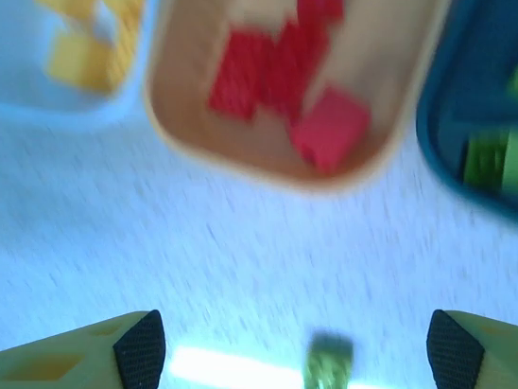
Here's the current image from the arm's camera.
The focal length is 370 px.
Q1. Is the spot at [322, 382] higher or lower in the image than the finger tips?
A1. Lower

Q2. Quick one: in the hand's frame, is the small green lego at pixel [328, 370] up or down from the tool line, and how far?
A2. Down by 14.5 cm

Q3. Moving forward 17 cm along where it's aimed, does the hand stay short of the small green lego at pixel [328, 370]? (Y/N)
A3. N

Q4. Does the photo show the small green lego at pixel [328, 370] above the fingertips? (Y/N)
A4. N

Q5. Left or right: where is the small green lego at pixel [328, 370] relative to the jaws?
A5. Right

